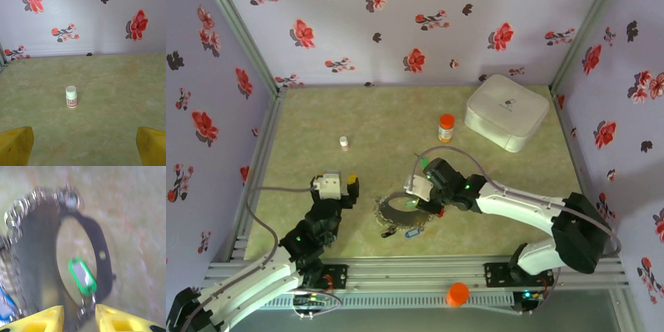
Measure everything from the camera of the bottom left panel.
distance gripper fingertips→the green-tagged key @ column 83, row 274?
About 92mm straight-line.
